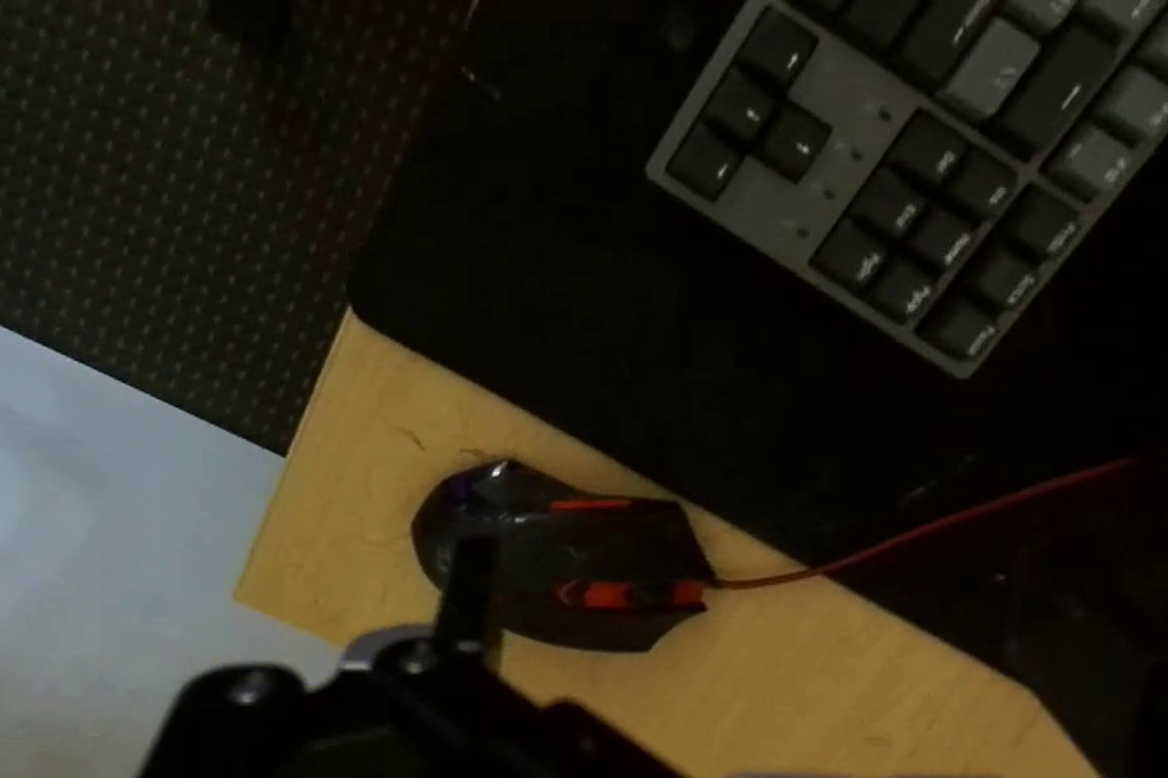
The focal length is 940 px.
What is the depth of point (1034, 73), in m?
0.275
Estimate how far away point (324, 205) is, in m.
1.122
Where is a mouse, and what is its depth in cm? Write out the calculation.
Pixel: (605, 573)
Edges: (412, 520), (703, 596)
Apparent size = √((703 - 412)² + (596 - 520)²) = 301 px
Actual size ≈ 11.9 cm
Distance from the camera = focal length × actual size / apparent size = 940 × 11.9 / 301 = 37.2 cm
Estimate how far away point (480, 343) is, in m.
0.352
